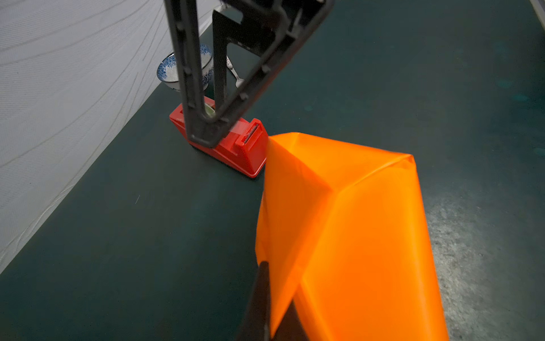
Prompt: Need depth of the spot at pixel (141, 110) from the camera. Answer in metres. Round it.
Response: Maybe 0.43 m.

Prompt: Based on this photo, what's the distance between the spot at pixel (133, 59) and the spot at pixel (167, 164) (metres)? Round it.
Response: Close to 0.27 m.

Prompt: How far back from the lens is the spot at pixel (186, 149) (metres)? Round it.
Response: That's 0.34 m.

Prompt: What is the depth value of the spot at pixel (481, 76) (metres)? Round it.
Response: Its depth is about 0.29 m.

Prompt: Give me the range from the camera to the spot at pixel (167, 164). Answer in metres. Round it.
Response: Around 0.34 m.

